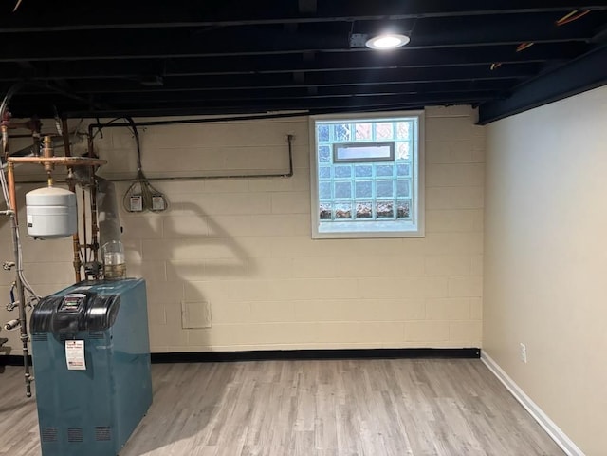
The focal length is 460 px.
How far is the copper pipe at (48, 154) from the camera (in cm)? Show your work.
Endpoints: (46, 135), (50, 174)
Physical size ≈ 24.1 cm
Apparent size = sqrt((50 - 46)^2 + (174 - 135)^2) = 39 px
Distance = focal length * physical size / apparent size = 460 * 24.1 / 39 = 284.3 cm
